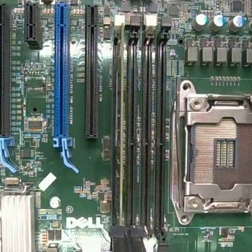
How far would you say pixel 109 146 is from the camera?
203 millimetres

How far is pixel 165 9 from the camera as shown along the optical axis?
0.209 metres

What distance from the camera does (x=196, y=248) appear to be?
0.207 meters

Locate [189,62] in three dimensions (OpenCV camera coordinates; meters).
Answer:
(0.044, -0.044, 0.207)

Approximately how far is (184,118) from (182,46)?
5.1 centimetres

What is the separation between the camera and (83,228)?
0.199 metres

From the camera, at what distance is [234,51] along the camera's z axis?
0.206m

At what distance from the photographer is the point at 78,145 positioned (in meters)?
0.201

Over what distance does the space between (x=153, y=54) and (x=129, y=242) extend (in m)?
0.128

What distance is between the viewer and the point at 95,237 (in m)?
0.200

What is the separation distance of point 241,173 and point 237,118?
0.039 meters

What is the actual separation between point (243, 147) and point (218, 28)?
85mm

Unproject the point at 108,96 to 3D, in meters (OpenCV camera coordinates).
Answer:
(-0.012, -0.020, 0.204)

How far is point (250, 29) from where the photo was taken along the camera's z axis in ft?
0.698

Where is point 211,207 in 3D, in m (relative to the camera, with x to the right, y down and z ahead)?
(0.060, 0.058, 0.204)

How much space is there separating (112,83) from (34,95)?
0.055 metres

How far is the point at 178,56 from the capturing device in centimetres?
20.9

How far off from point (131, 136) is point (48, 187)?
68 mm
